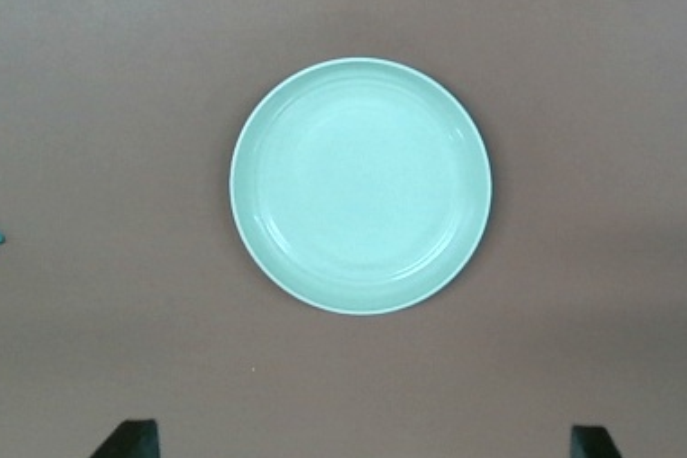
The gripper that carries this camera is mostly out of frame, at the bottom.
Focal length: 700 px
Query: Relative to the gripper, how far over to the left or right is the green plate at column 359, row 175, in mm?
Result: Left by 31 millimeters
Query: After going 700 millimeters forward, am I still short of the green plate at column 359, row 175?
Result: No
